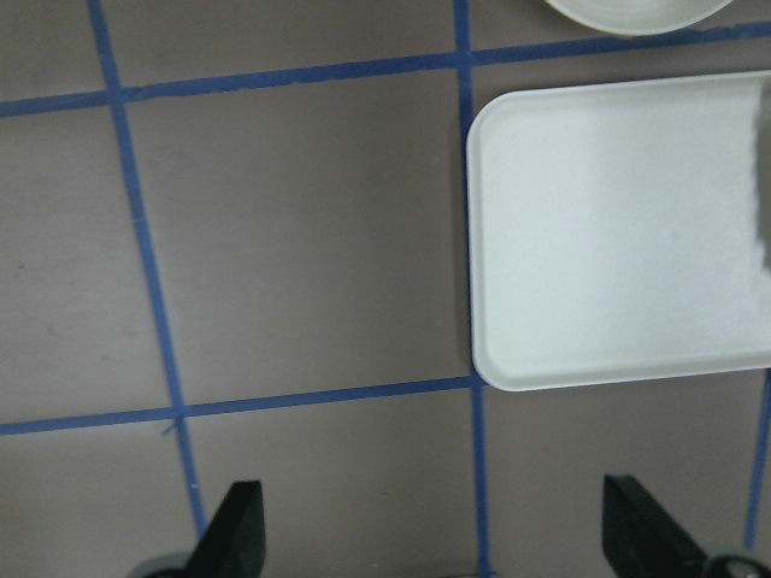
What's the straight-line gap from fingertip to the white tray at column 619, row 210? 321 millimetres
